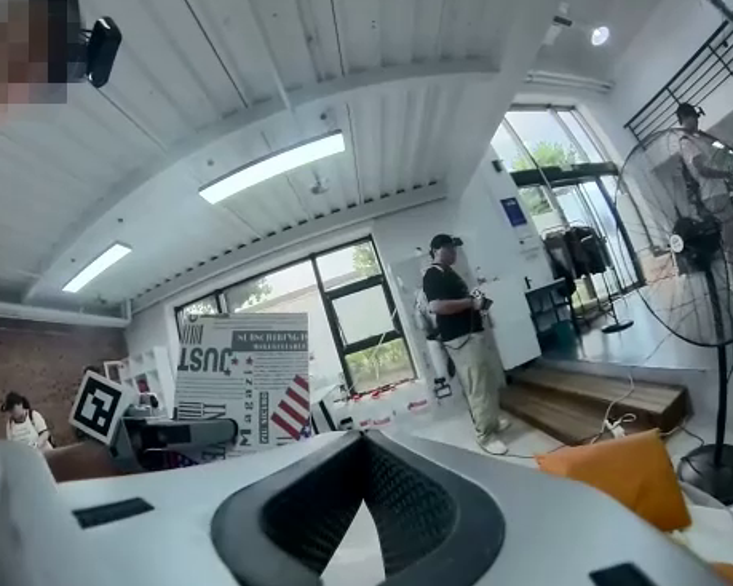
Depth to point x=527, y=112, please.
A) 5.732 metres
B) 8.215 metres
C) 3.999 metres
C
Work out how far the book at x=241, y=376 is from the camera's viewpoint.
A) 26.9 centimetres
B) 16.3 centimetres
A
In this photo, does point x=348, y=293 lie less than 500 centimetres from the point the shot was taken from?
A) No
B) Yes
B
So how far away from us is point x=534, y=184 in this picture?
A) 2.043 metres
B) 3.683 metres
B
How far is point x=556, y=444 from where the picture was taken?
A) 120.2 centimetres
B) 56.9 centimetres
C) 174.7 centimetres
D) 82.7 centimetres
A
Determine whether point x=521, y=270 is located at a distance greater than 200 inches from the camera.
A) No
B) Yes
A
